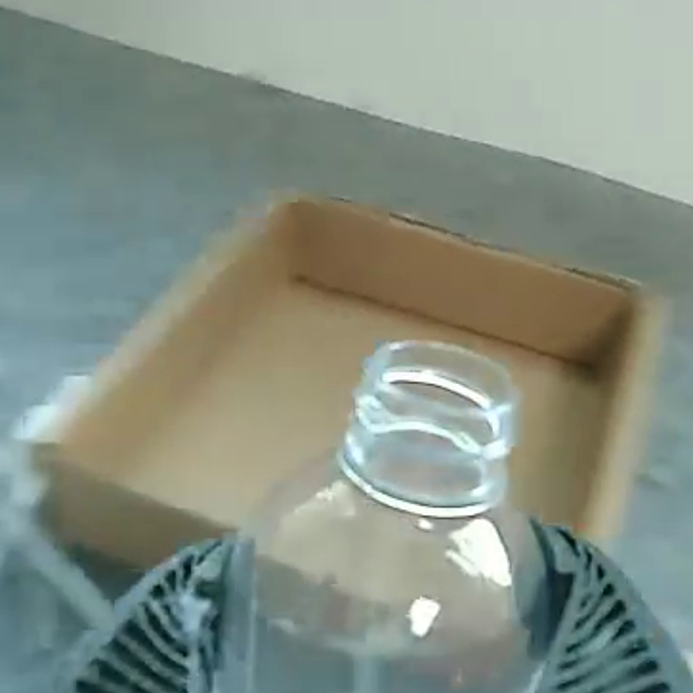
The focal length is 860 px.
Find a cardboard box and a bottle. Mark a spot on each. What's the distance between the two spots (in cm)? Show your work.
Cardboard box: at (226, 390), depth ≈ 30.8 cm
Bottle: at (386, 623), depth ≈ 10.2 cm
Difference across the image ≈ 6.9 cm
Depth difference = 30.8 - 10.2 = 20.6 cm
Total distance = √(difference across the image² + depth difference²) = √(6.9² + 20.6²) = 21.7 cm
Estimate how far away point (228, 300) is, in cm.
31.9
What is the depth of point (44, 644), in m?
0.232
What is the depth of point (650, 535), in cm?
28.7
